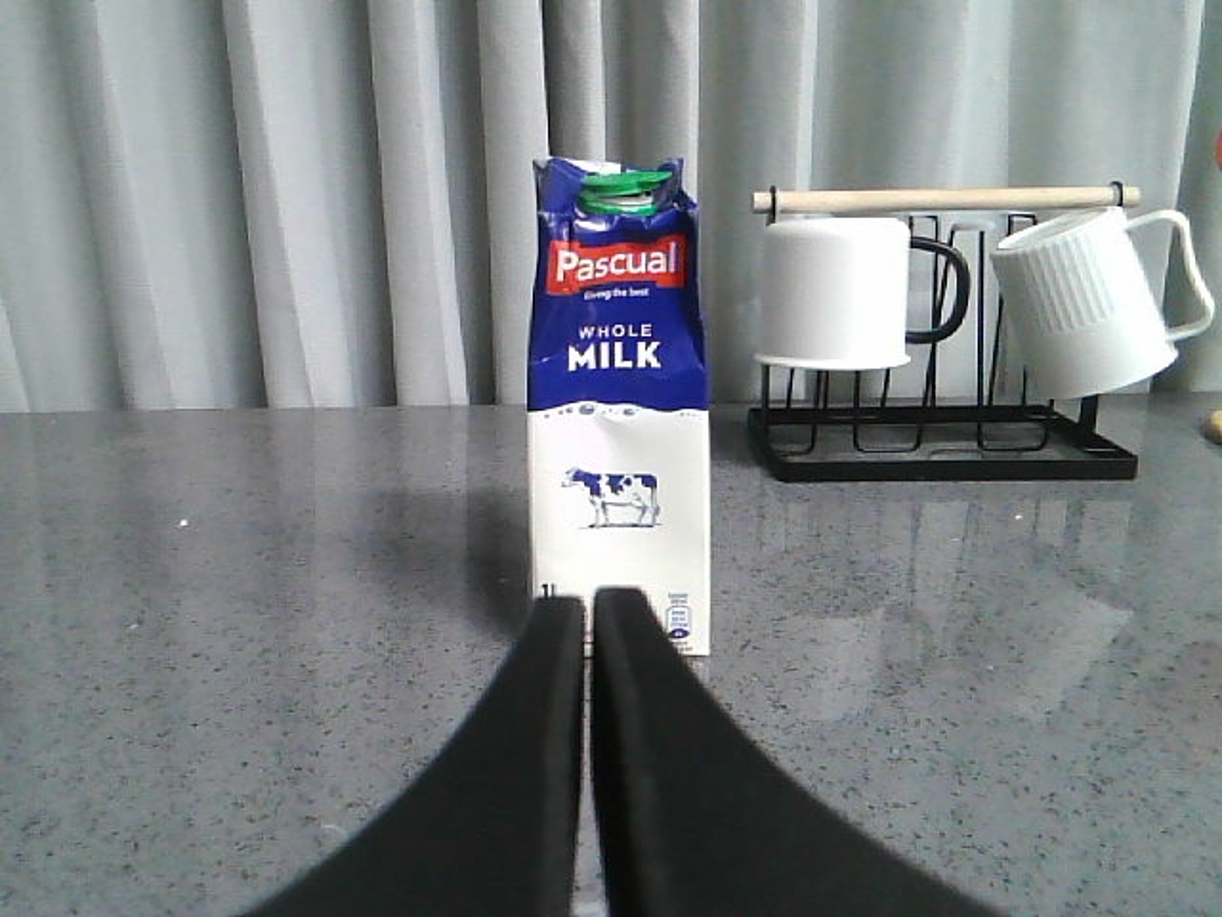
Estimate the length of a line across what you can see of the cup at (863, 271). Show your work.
Real size ≈ 8.8 cm
Edges: (863, 218), (863, 369)
Size in pixels = 369 - 218 = 151 px
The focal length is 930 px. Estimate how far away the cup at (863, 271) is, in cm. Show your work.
Depth = focal length * real size / size in pixels = 930 * 8.8 / 151 = 54.2 cm
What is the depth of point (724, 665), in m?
0.39
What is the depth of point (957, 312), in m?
0.58
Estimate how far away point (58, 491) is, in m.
0.59
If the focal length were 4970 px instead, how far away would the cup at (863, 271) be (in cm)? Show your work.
Depth = focal length * real size / size in pixels = 4970 * 8.8 / 151 = 289.6 cm
